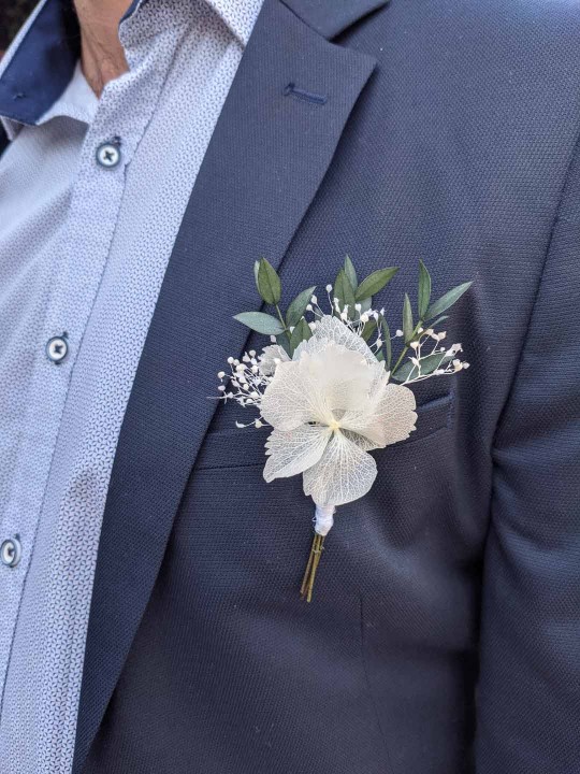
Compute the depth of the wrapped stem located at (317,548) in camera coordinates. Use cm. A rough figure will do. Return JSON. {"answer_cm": 53}
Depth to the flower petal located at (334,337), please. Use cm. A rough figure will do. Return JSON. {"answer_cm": 50}
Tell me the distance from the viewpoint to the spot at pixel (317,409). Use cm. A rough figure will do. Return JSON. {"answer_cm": 50}
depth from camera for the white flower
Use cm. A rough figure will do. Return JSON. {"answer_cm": 50}
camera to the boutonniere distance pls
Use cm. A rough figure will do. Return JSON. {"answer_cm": 49}
